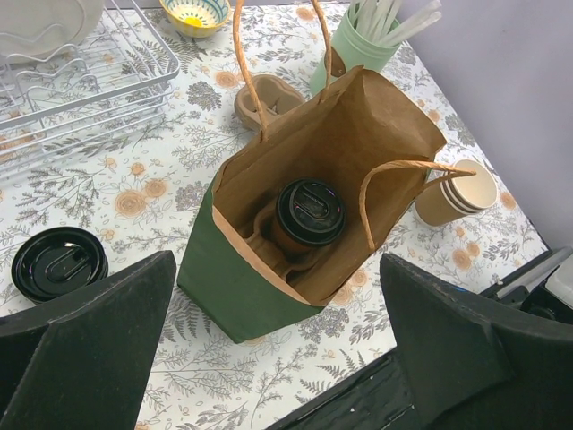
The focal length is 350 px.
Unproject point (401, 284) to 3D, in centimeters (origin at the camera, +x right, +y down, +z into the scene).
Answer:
(4.3, 2.3, 12.3)

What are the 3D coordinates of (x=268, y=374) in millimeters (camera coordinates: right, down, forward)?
(-15, 199, 449)

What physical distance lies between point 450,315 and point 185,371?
40.0cm

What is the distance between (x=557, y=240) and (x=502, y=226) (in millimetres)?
150

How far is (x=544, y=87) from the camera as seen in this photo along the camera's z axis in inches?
26.64

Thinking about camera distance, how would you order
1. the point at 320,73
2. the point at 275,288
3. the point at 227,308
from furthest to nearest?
the point at 320,73
the point at 227,308
the point at 275,288

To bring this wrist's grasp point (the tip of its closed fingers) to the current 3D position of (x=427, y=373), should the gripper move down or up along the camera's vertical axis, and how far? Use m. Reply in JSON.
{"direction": "down", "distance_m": 0.027}

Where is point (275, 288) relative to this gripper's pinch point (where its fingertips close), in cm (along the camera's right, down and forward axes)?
(-0.1, 2.7, 7.6)

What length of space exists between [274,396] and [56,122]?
1.567ft

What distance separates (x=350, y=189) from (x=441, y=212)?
0.759 ft

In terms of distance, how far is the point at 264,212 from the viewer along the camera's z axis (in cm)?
48.1

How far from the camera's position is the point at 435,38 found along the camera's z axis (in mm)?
837

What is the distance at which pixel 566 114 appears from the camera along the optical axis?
2.167 ft

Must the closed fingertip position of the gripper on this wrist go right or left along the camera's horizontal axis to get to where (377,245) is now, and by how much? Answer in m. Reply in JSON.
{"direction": "right", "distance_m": 0.073}

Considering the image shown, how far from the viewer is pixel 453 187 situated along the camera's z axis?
531 mm

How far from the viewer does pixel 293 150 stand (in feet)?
1.262

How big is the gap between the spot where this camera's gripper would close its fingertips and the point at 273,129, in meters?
0.146

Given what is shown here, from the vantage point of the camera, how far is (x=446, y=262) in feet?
2.014

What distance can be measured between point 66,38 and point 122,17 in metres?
0.158

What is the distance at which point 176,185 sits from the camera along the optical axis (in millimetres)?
512

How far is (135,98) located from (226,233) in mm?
422

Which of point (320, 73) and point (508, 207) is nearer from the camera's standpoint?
point (320, 73)

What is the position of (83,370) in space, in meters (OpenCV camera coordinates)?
(-0.046, 0.036, 0.082)

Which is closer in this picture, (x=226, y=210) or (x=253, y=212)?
(x=226, y=210)

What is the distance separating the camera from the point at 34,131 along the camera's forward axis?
18.71 inches

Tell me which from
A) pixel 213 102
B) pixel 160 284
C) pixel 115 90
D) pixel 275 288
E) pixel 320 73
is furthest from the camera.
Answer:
pixel 320 73

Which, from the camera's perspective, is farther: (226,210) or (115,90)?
(115,90)
